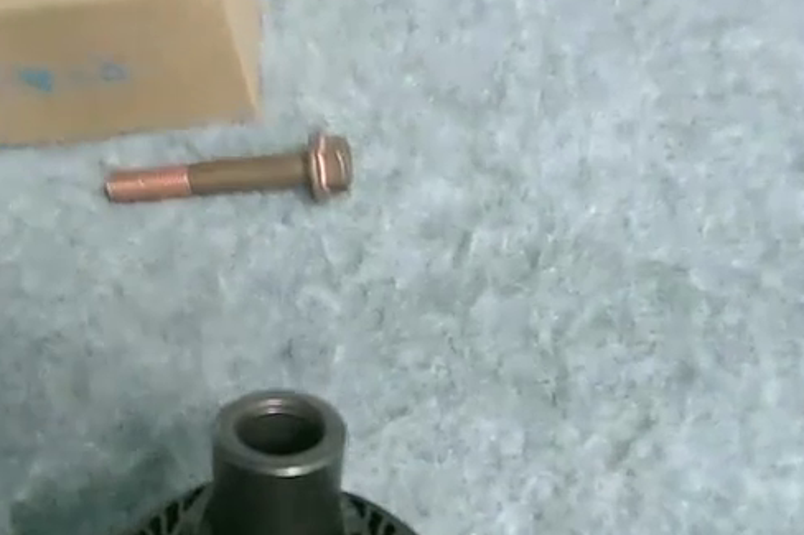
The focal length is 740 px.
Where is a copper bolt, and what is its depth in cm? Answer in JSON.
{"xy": [231, 173], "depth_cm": 21.9}
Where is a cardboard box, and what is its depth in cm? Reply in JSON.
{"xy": [17, 88], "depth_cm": 22.2}
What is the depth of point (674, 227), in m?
0.199
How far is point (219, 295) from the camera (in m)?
0.210
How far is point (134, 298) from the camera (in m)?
0.214
